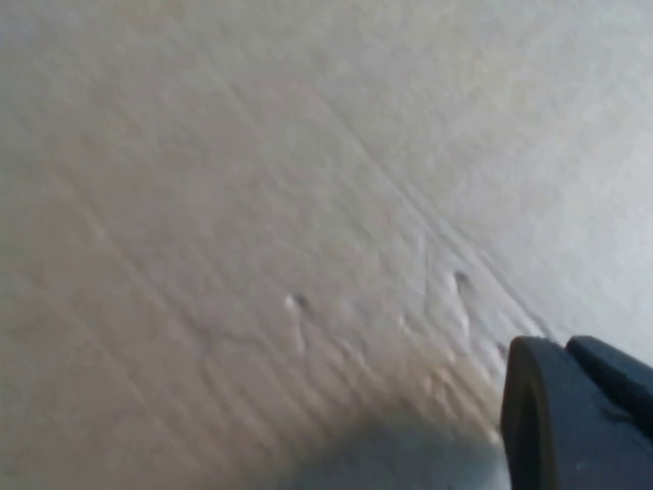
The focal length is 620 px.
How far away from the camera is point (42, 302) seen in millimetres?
111

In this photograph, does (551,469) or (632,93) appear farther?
(632,93)

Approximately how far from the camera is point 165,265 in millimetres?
119

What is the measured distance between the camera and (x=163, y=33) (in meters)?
0.14

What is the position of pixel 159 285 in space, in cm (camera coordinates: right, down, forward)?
(-3.2, 0.6, 11.7)

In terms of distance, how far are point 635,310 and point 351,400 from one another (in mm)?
72

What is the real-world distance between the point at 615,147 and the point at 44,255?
0.14m

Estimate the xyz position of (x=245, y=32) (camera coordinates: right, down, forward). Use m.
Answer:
(-0.019, -0.050, 0.143)

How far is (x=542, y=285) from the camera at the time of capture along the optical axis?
139 mm

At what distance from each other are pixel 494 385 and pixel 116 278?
78 millimetres

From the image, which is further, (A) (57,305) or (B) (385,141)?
(B) (385,141)

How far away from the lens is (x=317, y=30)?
0.15 meters

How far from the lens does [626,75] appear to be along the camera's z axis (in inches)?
6.79

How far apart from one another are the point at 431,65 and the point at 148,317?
0.298 ft

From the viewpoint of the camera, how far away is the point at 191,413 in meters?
0.11

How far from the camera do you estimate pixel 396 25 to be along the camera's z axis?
154mm

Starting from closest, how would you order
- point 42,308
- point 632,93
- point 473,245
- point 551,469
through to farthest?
point 551,469 < point 42,308 < point 473,245 < point 632,93

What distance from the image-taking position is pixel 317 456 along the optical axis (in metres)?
0.11

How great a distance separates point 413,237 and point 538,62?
65mm

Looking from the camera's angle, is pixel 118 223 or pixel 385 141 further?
pixel 385 141

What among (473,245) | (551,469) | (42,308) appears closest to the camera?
(551,469)

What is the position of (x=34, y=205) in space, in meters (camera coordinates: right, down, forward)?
(-0.055, -0.008, 0.117)

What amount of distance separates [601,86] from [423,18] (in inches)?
2.05
